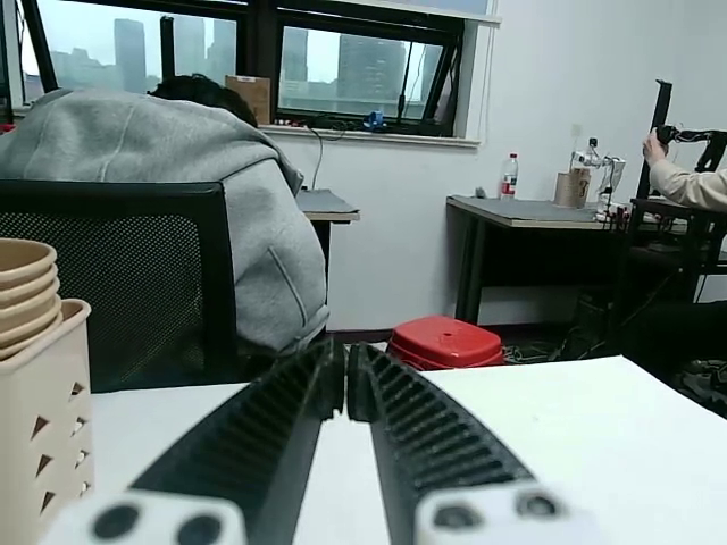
1. Please tell me whether the surface at column 642, row 239 or the surface at column 527, row 299 is farther from the camera.
It's the surface at column 527, row 299.
2. Which is nearer in depth, the surface at column 420, row 214 or the surface at column 83, row 212?
The closer one is the surface at column 83, row 212.
3. Which is closer to the camera if you compare the surface at column 350, row 494 and the surface at column 272, row 45?
The surface at column 350, row 494 is the nearer one.
4. what is distance of the surface at column 186, row 474 to the camera
Close to 0.3ft.
